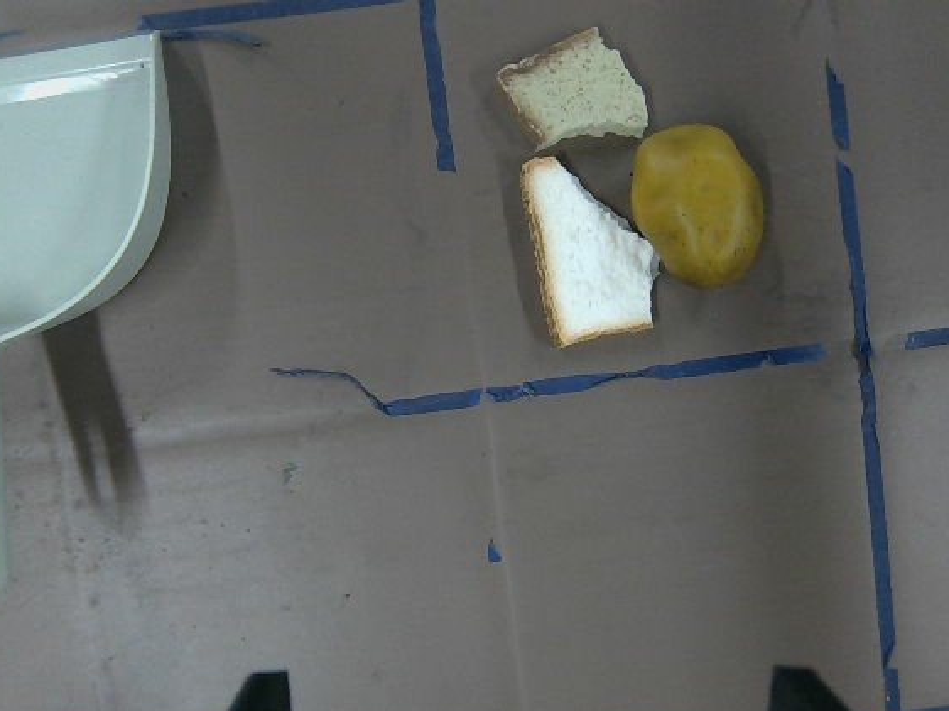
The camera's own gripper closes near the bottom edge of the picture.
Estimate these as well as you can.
Quick check: fingertips to the bread slice near (x=595, y=265), along the approach axis, how far (mm)? Just the number.
308

Quick check: fingertips to the white dustpan, along the approach axis, how far (mm)? Just the number.
309

The bread slice near (x=595, y=265), left of the hand or right of it?
right

In order to align with the white dustpan, should the arm translate left or right?
left

To get the white dustpan straight ahead of the gripper, up or down in its camera view?
up

